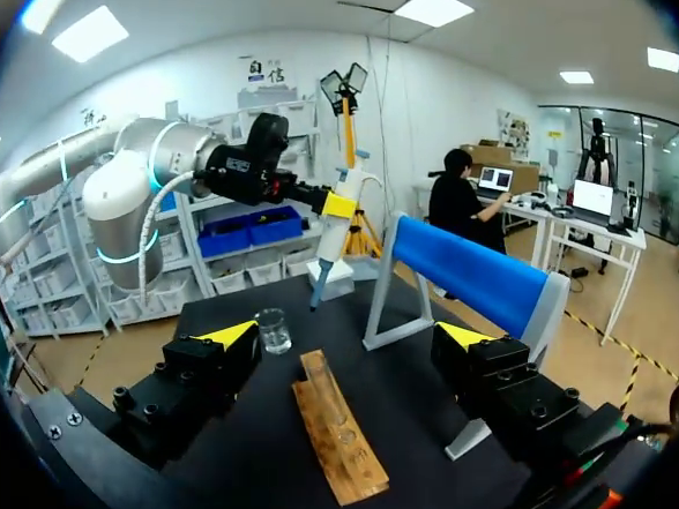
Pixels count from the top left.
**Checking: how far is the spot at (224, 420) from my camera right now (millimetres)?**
321 mm

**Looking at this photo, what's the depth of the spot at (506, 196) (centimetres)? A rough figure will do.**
148 cm

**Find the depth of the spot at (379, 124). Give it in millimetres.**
2406 mm

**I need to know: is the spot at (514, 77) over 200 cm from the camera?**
yes

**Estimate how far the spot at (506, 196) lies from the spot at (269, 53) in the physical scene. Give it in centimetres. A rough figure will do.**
253 cm

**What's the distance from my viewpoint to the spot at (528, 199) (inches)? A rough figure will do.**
54 in

